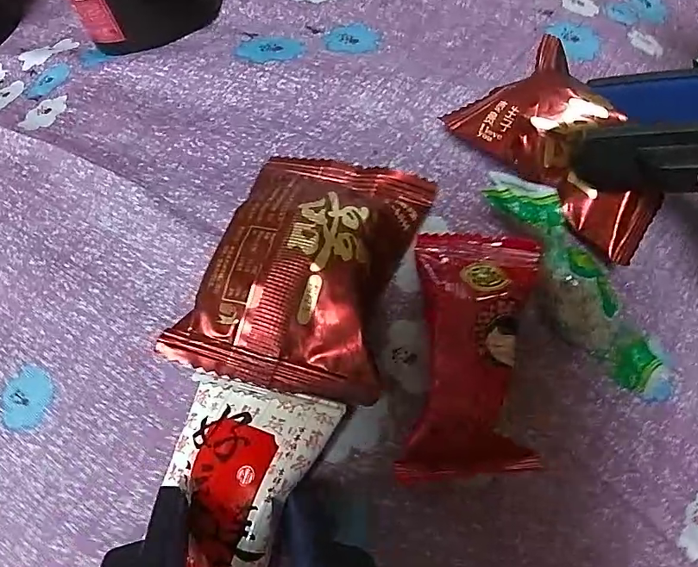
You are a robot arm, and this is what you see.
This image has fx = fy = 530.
Guess how far pixel column 129, row 482 is from the lens. Answer: 12.1 centimetres
How far does pixel column 257, row 344 lie from the point of view of this shot? Answer: 11.6 centimetres
Could you estimate how far pixel column 556, row 333 is from the camera? Answer: 14.1 centimetres
does pixel column 284, row 415 exceed 5.9 centimetres in distance from the camera Answer: Yes
Give me the depth of pixel column 370, row 372. Answer: 11.9 centimetres
What's the distance to pixel column 489, row 397 from the camera position? Answer: 11.7 centimetres
How far back from the lens is pixel column 432, row 451? Answer: 11.4 centimetres
